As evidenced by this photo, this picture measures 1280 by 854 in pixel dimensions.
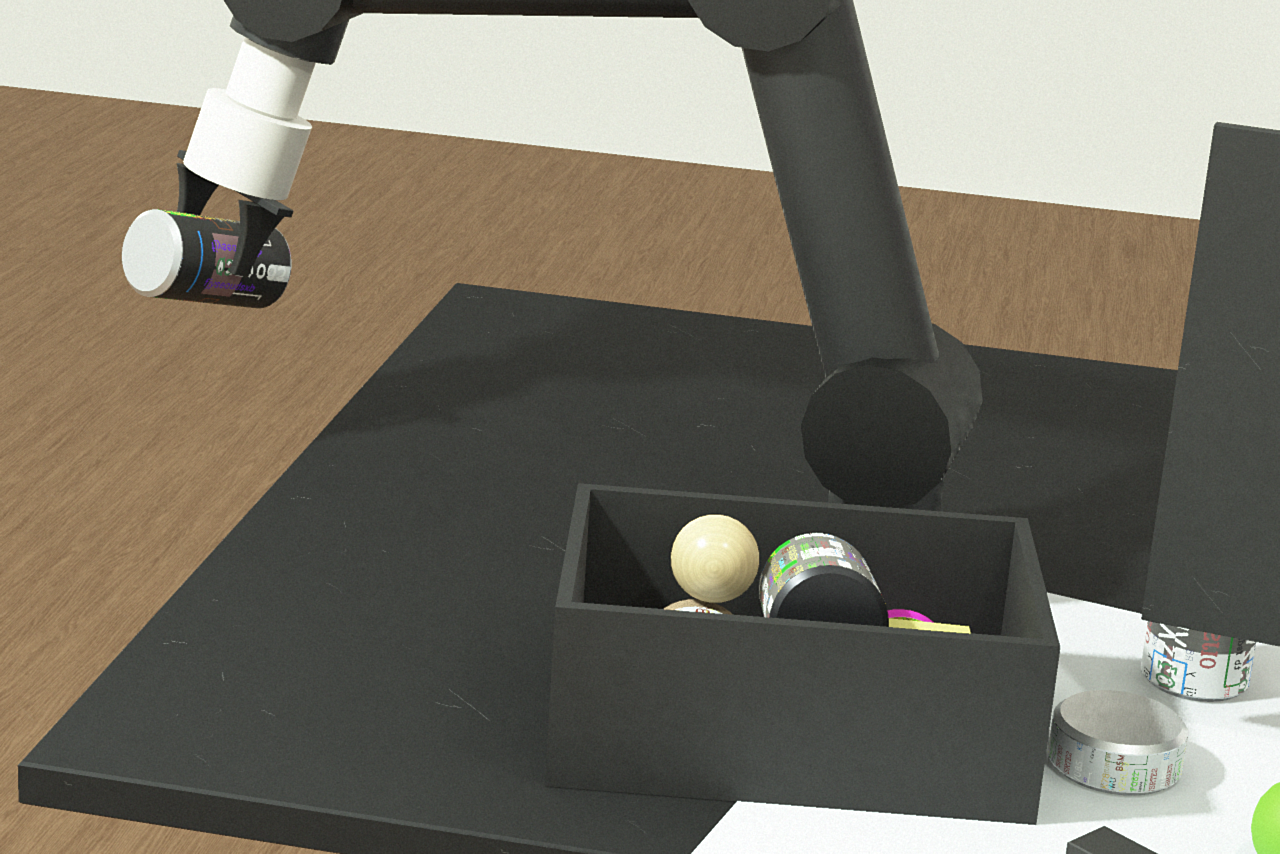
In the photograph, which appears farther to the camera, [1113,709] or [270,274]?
[270,274]

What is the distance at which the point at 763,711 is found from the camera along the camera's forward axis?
5.018 feet

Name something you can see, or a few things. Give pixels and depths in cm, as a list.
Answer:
- can [1117,742]: 158.2 cm

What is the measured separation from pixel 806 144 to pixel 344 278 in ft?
11.370

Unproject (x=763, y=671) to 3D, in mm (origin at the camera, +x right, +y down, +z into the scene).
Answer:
(74, 146, 1520)

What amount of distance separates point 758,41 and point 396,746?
0.528m

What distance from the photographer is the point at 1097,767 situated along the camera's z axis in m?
1.585

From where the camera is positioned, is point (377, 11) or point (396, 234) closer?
point (377, 11)

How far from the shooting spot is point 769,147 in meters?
1.769

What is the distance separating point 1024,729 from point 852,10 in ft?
1.715

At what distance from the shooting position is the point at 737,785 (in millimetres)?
1548

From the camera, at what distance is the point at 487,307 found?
7.981 ft

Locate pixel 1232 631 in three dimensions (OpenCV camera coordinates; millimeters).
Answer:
(378, 131, 1626)

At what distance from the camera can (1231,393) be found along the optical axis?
1.577 m

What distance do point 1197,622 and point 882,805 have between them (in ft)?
0.817

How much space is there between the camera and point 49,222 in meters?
5.363

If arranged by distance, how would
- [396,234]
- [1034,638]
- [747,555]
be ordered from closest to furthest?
[1034,638]
[747,555]
[396,234]

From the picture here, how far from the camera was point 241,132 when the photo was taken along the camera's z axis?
6.225 ft
